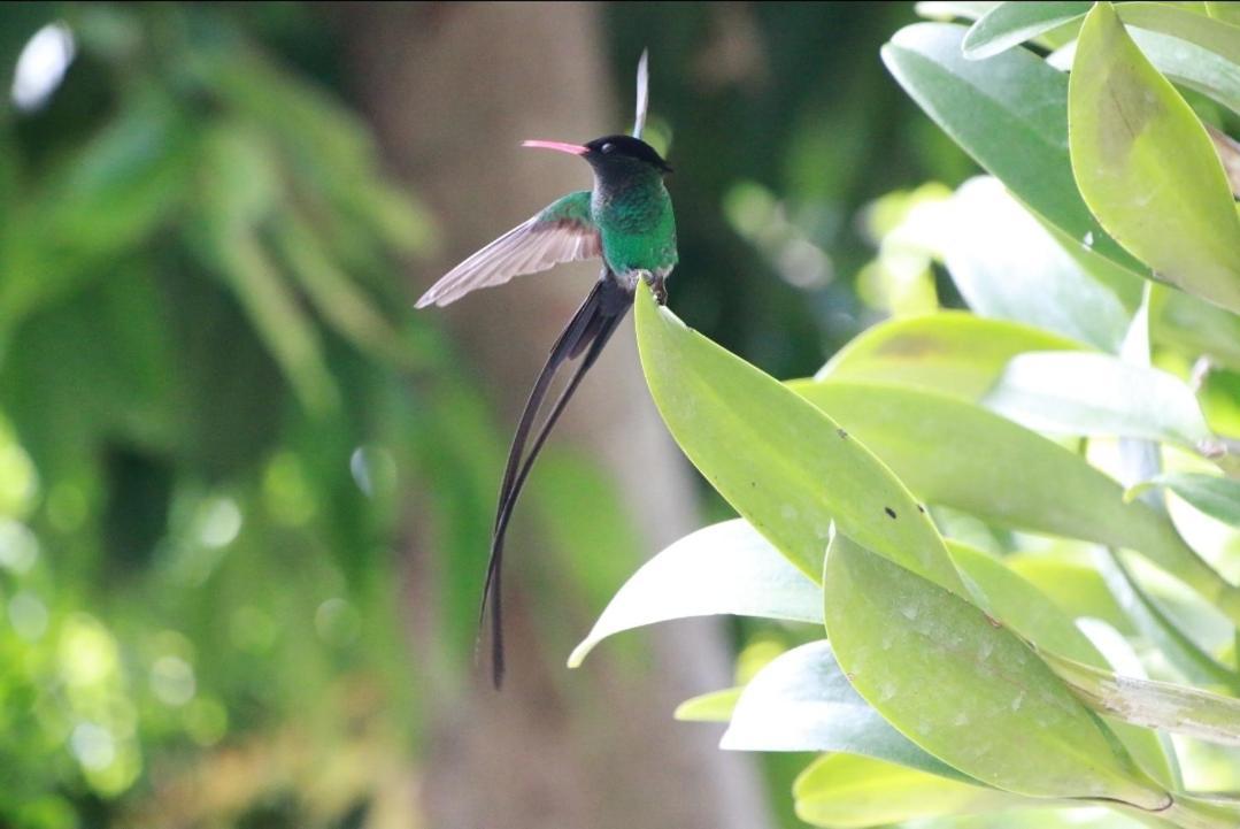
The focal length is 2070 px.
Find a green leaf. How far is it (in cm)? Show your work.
Location: (968, 685)
Edge pixels: (823, 578), (1154, 810)
Span in the image = √((1154 − 823)² + (810 − 578)²) = 404 px
Real span ≈ 11.8 cm
Distance from the camera = focal length × real span ÷ span in the image = 2070 × 11.8 ÷ 404 = 60.5 cm
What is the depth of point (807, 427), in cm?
62.4
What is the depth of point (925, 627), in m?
0.601
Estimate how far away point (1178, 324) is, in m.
0.822
